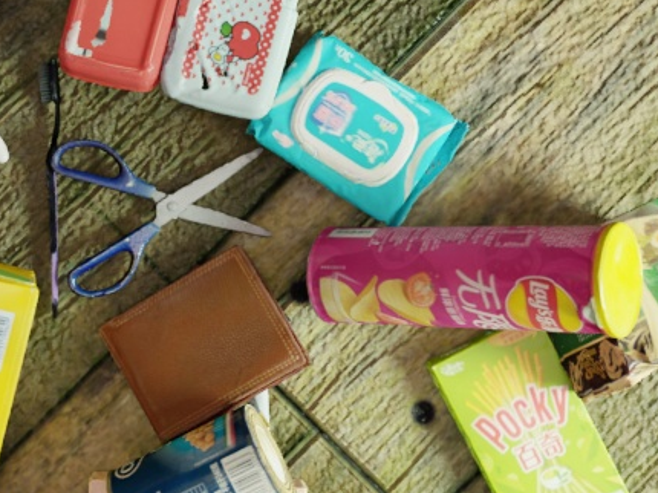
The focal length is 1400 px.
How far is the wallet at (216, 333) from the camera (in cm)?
99.4
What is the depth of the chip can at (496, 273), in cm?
92.5
